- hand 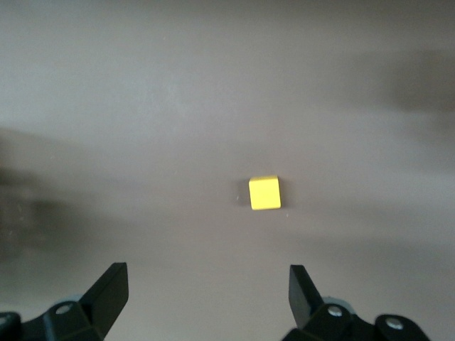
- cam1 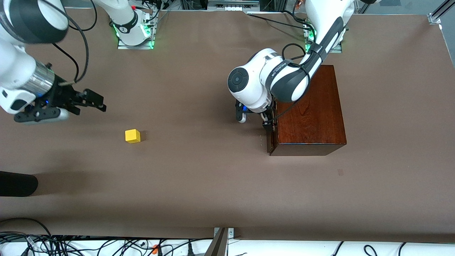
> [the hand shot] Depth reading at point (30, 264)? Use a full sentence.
From where the picture was taken, point (30, 264) is about 62.6 centimetres away.
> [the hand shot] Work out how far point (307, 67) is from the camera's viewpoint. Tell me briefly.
The camera sees point (307, 67) at a depth of 47.9 centimetres.
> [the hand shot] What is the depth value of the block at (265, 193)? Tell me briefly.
The camera depth at the block at (265, 193) is 47.0 centimetres.
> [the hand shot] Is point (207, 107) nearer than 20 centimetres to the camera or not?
Nope.
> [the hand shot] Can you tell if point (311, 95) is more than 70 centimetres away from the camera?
Nope.
